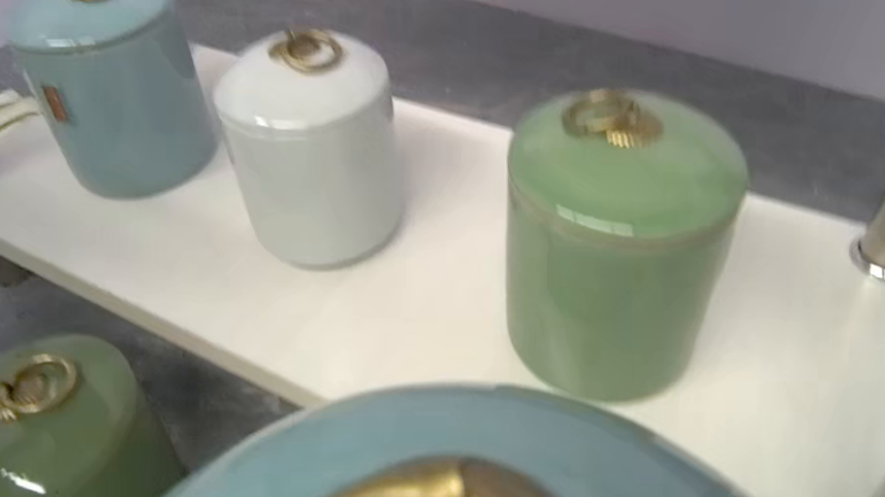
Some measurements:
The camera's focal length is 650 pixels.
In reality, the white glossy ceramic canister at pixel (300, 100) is 7.1 centimeters wide.
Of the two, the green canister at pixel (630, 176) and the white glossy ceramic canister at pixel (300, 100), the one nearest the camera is the green canister.
